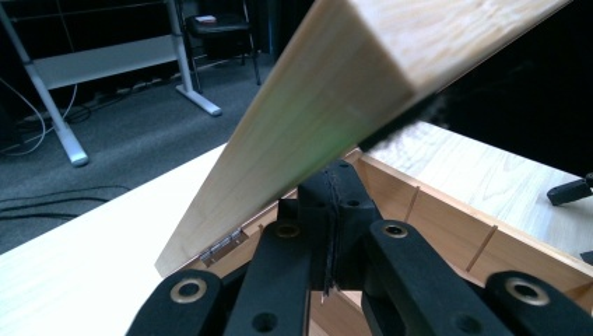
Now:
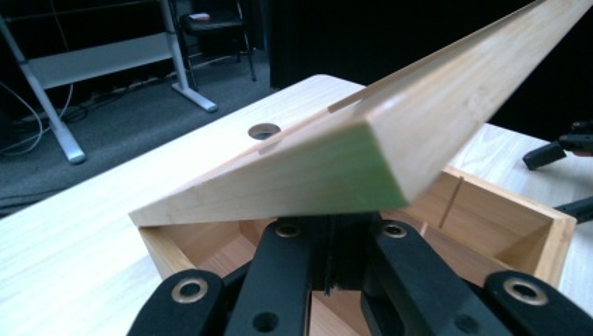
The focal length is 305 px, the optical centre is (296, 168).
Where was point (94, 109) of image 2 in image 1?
[97, 110]
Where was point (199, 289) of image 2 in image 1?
on the gripper
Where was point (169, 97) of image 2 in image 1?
[173, 99]
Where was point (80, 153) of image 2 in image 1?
[83, 155]
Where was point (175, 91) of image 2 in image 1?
[179, 93]
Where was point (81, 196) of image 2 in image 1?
[94, 224]
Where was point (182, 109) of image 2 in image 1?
[186, 112]
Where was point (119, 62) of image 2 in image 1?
[124, 63]
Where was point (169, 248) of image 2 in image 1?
hidden
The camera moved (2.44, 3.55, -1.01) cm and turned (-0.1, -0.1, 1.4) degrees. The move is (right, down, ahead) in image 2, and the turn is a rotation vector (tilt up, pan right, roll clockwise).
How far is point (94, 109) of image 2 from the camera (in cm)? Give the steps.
In image 1: (97, 110)
Lens distortion: small
Corrected for the turn = (97, 110) rotated by (0.1, 0.1, -1.4) degrees = (96, 114)
Disparity in y = 114 - 109 = 5 px, too small to triangulate
Estimated depth ≈ 195.4 cm
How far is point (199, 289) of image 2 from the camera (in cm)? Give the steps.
In image 1: it moves with the camera, so can't triangulate
Estimated depth ≈ 6.1 cm
